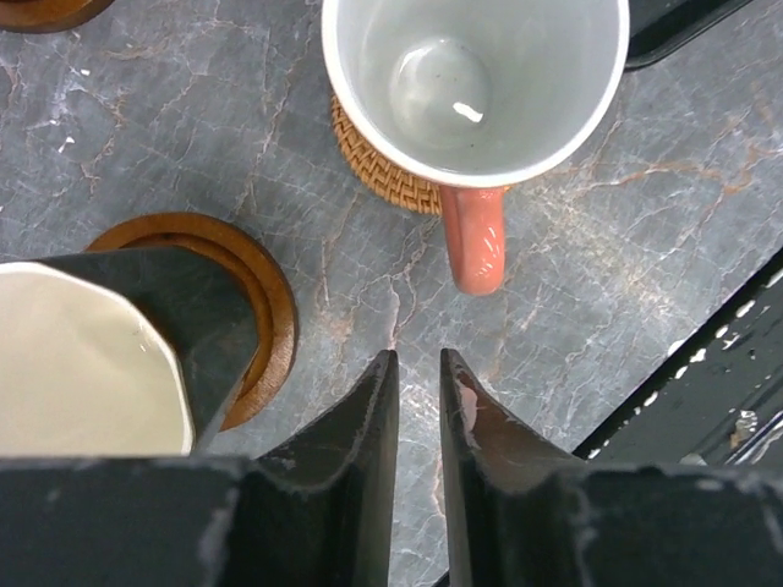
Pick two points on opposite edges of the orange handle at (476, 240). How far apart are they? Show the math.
Real size ≈ 1.9 cm
Edges: (447, 240), (504, 241)
Size in the image = sqrt((504 - 447)^2 + (241 - 240)^2) = 57 px
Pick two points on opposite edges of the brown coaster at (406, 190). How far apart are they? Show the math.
Real size ≈ 6.1 cm
Edges: (333, 124), (432, 213)
Size in the image = sqrt((432 - 333)^2 + (213 - 124)^2) = 133 px
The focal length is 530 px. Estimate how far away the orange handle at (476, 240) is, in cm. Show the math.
Depth = focal length * real size / size in the image = 530 * 1.9 / 57 = 17.7 cm
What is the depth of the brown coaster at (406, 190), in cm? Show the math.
Depth = focal length * real size / size in the image = 530 * 6.1 / 133 = 24.3 cm
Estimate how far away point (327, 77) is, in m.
0.242
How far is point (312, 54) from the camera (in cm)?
24.0
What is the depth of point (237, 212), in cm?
25.1
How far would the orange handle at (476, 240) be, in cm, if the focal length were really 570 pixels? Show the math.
Depth = focal length * real size / size in the image = 570 * 1.9 / 57 = 19.0 cm
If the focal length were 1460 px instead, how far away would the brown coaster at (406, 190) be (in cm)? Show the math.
Depth = focal length * real size / size in the image = 1460 * 6.1 / 133 = 67.0 cm
